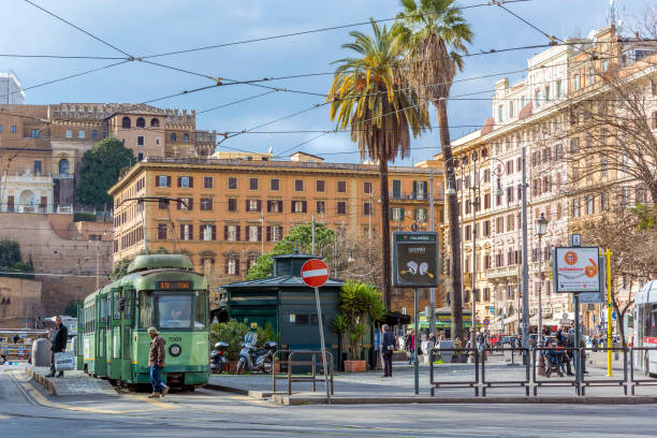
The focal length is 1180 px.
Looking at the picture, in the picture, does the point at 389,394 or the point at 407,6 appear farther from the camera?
the point at 407,6

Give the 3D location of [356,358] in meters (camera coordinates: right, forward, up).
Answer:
(0.91, 37.81, -4.45)

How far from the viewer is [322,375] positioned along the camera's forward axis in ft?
108

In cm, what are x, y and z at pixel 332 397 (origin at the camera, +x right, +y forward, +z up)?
(7, 2219, -336)

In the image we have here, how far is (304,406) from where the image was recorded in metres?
21.3

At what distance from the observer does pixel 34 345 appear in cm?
4691

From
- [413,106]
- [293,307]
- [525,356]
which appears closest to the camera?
[525,356]

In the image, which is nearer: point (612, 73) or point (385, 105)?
point (612, 73)

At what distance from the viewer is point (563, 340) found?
3578cm

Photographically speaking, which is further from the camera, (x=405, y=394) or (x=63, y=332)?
(x=63, y=332)

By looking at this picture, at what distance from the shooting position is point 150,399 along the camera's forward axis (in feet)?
75.2

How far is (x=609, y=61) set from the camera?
4000 centimetres

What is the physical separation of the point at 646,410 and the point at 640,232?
22738 millimetres

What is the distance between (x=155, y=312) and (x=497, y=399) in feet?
24.7

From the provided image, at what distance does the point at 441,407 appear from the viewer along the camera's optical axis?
21.2 metres

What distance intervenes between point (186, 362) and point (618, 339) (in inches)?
1579

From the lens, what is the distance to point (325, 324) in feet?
121

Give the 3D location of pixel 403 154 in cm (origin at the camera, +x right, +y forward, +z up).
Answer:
(285, 4509, 248)

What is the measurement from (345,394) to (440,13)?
918 inches

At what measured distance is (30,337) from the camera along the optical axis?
78.6m

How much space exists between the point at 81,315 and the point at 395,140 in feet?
45.1

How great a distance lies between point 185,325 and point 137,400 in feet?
9.49

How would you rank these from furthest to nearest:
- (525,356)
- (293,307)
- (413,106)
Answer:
(413,106), (293,307), (525,356)
